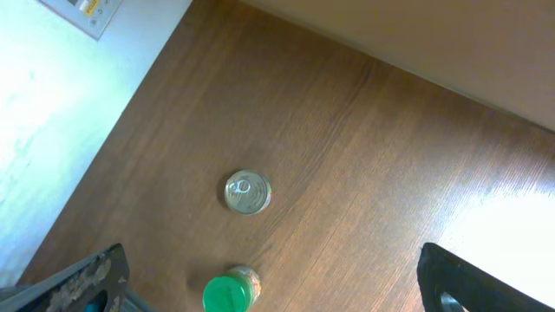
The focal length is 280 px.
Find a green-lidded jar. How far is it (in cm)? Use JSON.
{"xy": [231, 290], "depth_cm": 39.9}
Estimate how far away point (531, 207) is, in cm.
41.0
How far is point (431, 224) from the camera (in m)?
0.43
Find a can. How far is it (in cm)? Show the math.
Pixel: (247, 191)
Endpoints: (225, 192), (270, 192)
Size in pixels = 270 - 225 = 45 px
Actual size ~ 7.9 cm
Distance = focal length * actual size / size in pixels = 280 * 7.9 / 45 = 49.2 cm
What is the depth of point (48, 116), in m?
0.47
